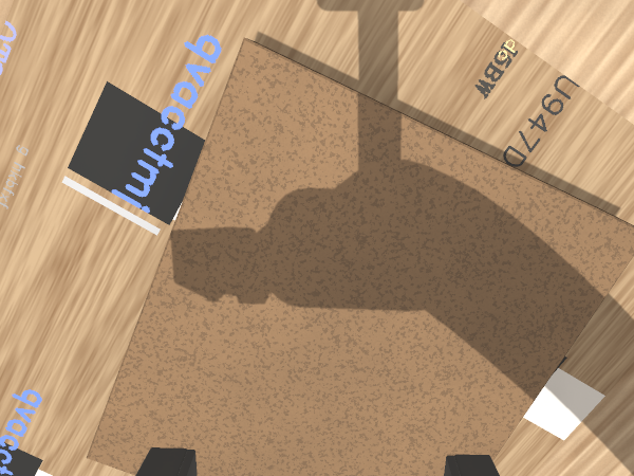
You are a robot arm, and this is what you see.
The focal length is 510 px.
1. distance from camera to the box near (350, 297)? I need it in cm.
20.7cm
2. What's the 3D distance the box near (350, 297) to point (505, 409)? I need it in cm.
8.7cm
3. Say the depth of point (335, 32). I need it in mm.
203mm
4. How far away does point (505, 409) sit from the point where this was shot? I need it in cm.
22.0cm
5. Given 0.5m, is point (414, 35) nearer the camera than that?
yes
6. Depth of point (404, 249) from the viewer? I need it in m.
0.199m
